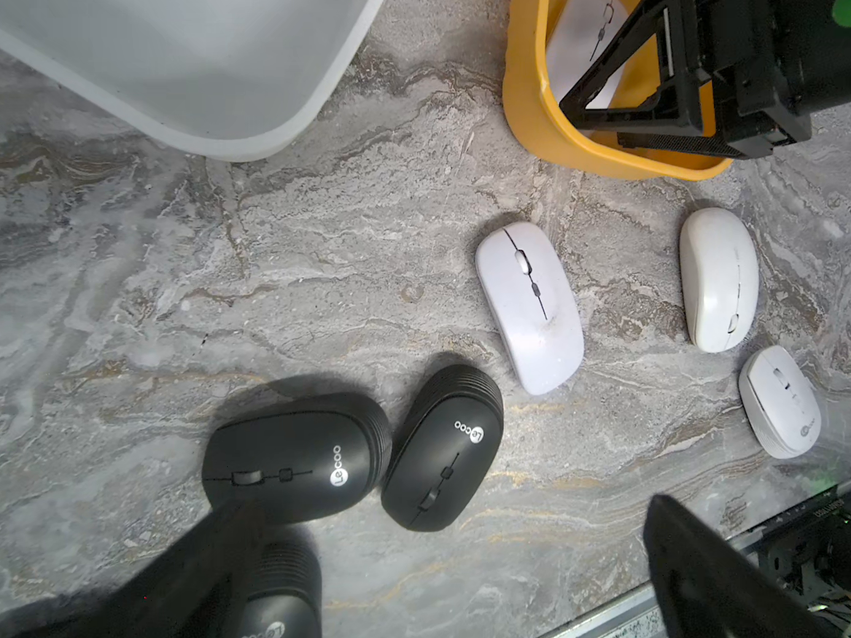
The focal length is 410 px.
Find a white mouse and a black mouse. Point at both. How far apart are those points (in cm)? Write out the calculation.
White mouse: at (520, 270), depth ≈ 26.3 cm
Black mouse: at (450, 434), depth ≈ 24.0 cm
Difference in the image plane ≈ 10.1 cm
Depth difference = 26.3 - 24.0 = 2.3 cm
Distance = sqrt(difference in the image plane^2 + depth difference^2) = sqrt(10.1^2 + 2.3^2) = 10.4 cm
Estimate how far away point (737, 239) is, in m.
0.321
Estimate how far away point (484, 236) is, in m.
0.279
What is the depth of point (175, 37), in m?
0.212
